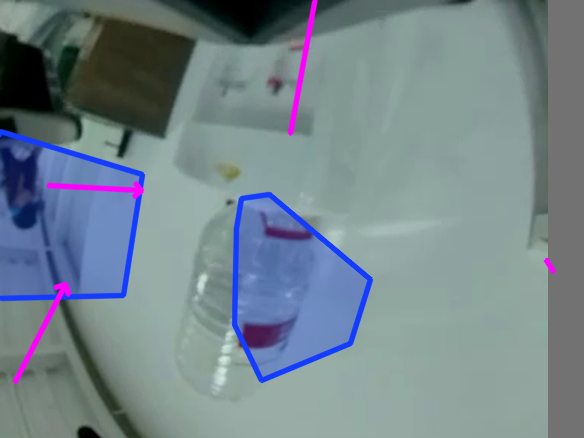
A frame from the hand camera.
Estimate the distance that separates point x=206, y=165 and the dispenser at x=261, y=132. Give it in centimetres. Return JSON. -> {"answer_cm": 11.8}
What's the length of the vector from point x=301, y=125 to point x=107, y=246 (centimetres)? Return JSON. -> {"answer_cm": 157.4}
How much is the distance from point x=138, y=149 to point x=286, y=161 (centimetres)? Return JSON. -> {"answer_cm": 121.7}
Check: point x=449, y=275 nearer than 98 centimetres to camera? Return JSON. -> {"answer": true}
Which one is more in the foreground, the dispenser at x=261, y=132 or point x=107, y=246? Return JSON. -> {"answer": "dispenser at x=261, y=132"}
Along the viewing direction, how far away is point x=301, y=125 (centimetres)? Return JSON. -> {"answer_cm": 31.8}
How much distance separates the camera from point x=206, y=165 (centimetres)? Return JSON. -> {"answer_cm": 36.8}
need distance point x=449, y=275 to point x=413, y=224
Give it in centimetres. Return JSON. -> {"answer_cm": 14.8}
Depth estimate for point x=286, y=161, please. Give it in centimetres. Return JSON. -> {"answer_cm": 29.8}
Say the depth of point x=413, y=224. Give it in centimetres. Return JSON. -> {"answer_cm": 51.4}
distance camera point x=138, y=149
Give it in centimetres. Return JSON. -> {"answer_cm": 115.0}
